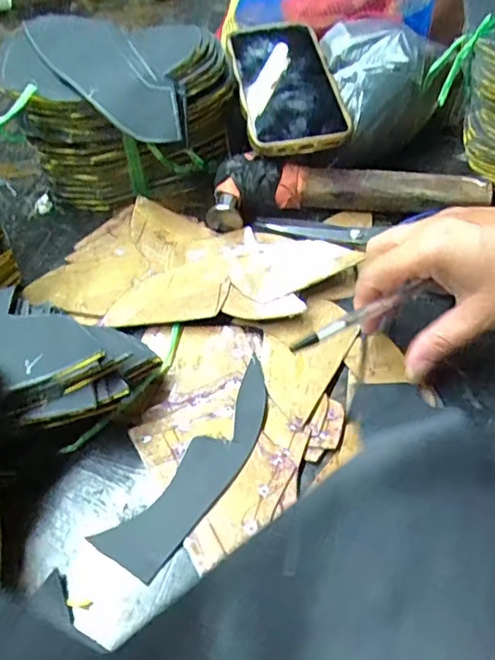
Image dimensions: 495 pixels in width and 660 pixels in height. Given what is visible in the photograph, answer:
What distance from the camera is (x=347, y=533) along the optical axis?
289 mm

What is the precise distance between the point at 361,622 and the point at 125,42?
457mm

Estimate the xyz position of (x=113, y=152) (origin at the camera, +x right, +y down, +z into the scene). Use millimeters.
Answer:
(-111, -147, 466)

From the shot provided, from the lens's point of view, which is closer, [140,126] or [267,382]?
[267,382]

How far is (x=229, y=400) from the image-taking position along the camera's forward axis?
360 millimetres

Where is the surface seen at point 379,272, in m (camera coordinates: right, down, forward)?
(0.079, -0.034, 0.335)

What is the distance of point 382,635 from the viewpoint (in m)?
0.27

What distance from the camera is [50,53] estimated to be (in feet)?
1.52

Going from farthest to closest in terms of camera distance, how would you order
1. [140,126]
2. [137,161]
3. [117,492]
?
[137,161] → [140,126] → [117,492]

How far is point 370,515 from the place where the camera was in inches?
11.59

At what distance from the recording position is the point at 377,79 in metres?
0.45

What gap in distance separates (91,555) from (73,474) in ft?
0.18

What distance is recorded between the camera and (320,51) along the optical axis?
19.86 inches

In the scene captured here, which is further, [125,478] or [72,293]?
[72,293]

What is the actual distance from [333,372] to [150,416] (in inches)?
4.91

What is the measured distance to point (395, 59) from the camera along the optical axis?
0.46m

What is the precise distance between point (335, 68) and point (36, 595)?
1.542 feet

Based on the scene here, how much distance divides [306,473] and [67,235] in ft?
0.98

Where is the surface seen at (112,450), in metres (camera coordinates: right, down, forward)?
(-0.087, 0.078, 0.353)

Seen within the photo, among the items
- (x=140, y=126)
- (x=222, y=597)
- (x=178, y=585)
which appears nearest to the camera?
(x=222, y=597)

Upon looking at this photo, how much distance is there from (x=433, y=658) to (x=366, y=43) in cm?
46.8

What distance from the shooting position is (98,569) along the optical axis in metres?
0.31

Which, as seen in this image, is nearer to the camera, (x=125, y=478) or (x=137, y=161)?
(x=125, y=478)
